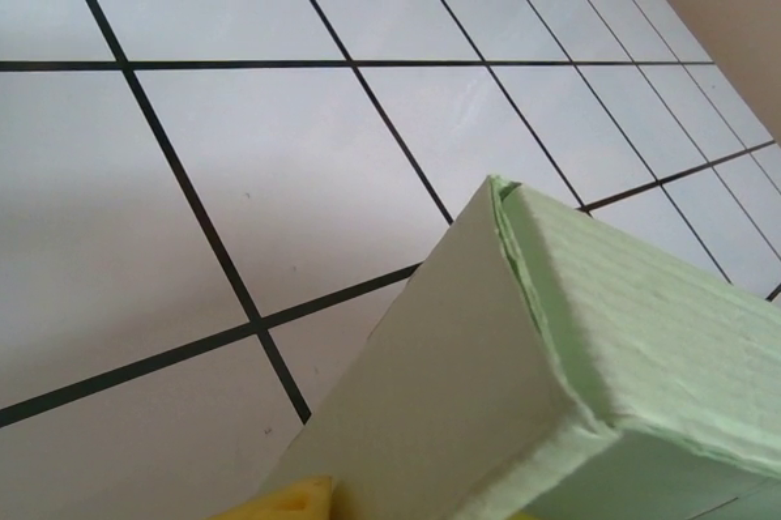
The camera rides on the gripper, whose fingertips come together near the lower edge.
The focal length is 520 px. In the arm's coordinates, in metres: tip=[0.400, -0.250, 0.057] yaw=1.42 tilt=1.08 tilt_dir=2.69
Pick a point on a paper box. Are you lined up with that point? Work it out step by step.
Paper box: at (494, 392)
Where the gripper would land if lowered straight down: (368, 504)
Gap right in the picture ≈ -0.004 m
Gap up in the picture ≈ 0.006 m
Picture right, in the arm's axes = (cos(yaw), sin(yaw)) = (cos(1.42), sin(1.42)) = (0.150, 0.989)
Picture up, in the arm's axes = (-sin(yaw), cos(yaw)) = (-0.989, 0.150)
Move = gap right × picture right + gap up × picture up = -0.004 × (0.150, 0.989) + 0.006 × (-0.989, 0.150) = (-0.007, -0.003) m
Goal = tip + move = (0.400, -0.250) + (-0.007, -0.003) = (0.393, -0.253) m
Distance to move = √((-0.007)² + (-0.003)²) = 0.008 m
Lined up (within 0.02 m)? 0.008 < 0.02, so yes
